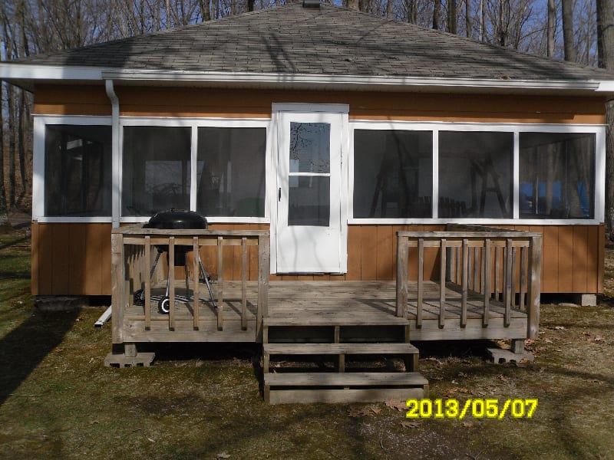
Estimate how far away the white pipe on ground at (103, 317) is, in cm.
645.3
